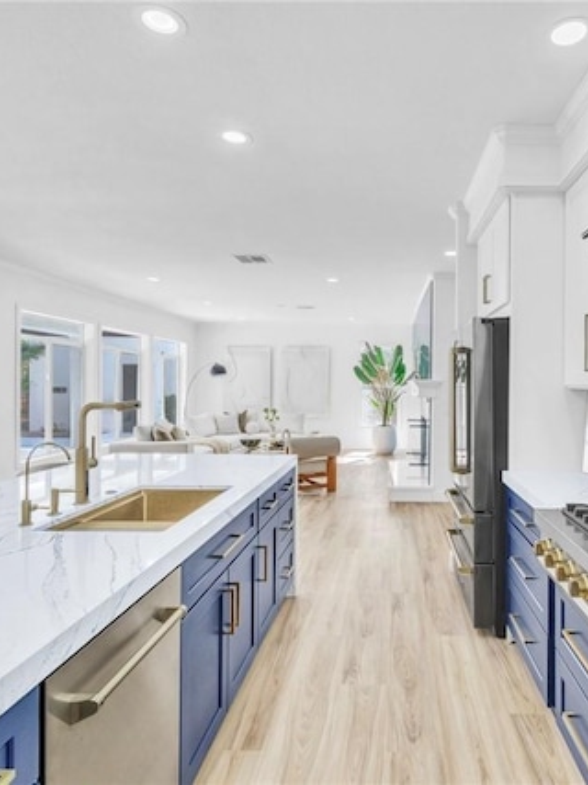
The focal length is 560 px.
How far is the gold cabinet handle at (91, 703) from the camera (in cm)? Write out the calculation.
Edges: (51, 712), (187, 611)
Real span ≈ 31.0 cm
Span in the image = √((187 - 51)² + (712 - 611)²) = 169 px
Depth = focal length × real span / span in the image = 560 × 31.0 / 169 = 102.7 cm
